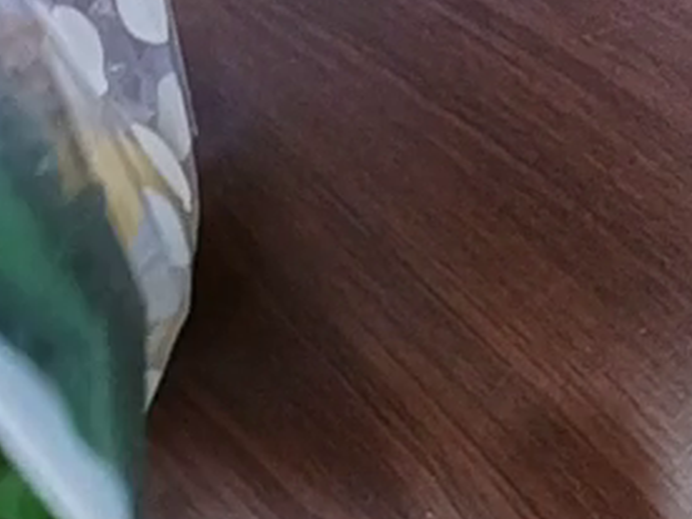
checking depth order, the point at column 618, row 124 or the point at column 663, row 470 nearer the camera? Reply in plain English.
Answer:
The point at column 663, row 470 is nearer the lens.
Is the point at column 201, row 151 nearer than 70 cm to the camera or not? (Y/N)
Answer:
Y
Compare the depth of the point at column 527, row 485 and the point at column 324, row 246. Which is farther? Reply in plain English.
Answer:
The point at column 324, row 246 lies farther out.
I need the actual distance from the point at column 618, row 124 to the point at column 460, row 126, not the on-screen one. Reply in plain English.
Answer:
That's roughly 5.0 cm.
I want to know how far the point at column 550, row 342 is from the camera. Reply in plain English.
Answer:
That's 23.5 cm.
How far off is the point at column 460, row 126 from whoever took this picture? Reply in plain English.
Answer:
Around 26.6 cm.
